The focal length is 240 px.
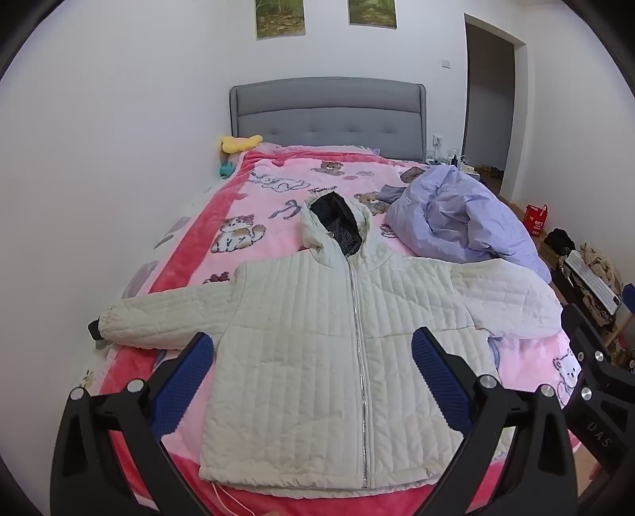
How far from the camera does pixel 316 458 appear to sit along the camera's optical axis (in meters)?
0.28

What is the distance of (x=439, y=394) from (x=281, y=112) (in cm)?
203.3

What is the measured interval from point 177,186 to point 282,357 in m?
1.06

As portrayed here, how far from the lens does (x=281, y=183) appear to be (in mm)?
1207

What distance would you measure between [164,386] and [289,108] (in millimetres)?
2026

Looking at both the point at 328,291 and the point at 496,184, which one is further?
the point at 496,184

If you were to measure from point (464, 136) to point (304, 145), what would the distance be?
1.59 metres

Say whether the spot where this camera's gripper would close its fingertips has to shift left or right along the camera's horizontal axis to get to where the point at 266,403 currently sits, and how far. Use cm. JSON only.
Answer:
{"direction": "left", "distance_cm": 7.5}

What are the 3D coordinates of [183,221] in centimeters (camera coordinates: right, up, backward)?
(-62.1, 21.8, -103.6)

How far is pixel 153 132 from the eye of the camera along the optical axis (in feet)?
2.56

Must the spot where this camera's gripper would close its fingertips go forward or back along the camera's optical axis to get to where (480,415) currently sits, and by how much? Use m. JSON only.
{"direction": "back", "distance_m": 0.082}

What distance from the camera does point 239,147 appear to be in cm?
149.9

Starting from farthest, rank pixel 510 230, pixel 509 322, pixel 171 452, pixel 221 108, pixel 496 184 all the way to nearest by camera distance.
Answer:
pixel 496 184, pixel 221 108, pixel 510 230, pixel 509 322, pixel 171 452

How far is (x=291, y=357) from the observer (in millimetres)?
405

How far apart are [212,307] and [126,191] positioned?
2.119 feet

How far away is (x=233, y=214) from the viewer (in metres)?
0.94

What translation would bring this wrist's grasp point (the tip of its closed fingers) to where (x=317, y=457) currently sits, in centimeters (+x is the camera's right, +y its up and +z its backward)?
(0.5, -24.2, -14.5)

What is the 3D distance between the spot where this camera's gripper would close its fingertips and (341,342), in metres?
0.33

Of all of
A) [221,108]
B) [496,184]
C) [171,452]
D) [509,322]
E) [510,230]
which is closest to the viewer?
[171,452]

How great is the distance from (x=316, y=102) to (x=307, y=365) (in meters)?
1.89

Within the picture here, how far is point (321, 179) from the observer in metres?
1.23

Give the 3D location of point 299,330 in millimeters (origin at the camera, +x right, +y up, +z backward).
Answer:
(-27, -119, -447)

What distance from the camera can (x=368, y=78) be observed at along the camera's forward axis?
4.993 feet

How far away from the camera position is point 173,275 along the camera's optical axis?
63.9 centimetres

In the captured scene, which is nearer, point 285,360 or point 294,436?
point 294,436

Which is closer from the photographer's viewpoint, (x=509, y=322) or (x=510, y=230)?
(x=509, y=322)

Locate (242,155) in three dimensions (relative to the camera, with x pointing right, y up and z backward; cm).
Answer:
(-48.0, 74.7, -147.4)
